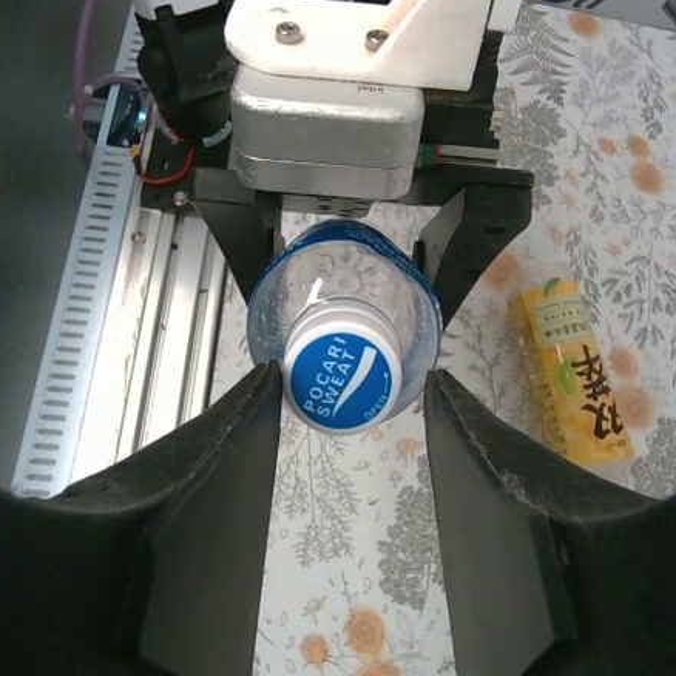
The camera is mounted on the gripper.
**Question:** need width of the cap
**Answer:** 2.8 cm.

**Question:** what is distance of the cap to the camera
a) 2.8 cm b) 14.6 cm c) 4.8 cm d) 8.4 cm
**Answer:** b

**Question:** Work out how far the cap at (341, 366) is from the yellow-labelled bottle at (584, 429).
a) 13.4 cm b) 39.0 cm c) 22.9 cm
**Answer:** b

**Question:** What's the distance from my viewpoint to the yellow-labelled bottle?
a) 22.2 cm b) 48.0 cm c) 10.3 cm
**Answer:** b

